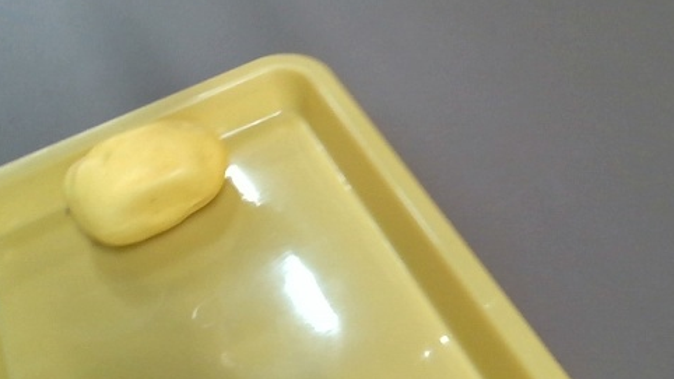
- For someone standing in front of the camera and facing it, is the potato to their left or right?
(a) left (b) right
- b
- If the image were rotated by two quarter turns, would the potato sit on the left or right?
(a) right (b) left
- a
